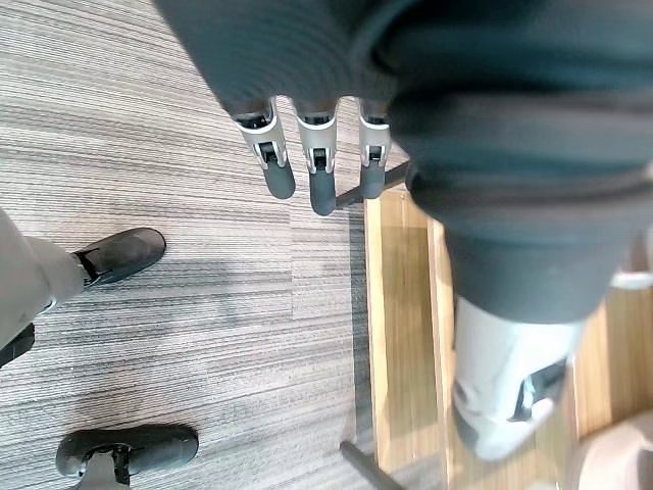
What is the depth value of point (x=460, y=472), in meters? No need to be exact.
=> 0.43 meters
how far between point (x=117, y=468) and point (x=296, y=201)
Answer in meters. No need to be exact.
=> 0.50 meters
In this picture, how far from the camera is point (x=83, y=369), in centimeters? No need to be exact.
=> 45 centimeters
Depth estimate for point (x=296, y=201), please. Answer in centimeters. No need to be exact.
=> 63 centimeters
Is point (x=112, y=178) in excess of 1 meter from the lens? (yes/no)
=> no
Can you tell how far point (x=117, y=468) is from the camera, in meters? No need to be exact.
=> 0.42 meters
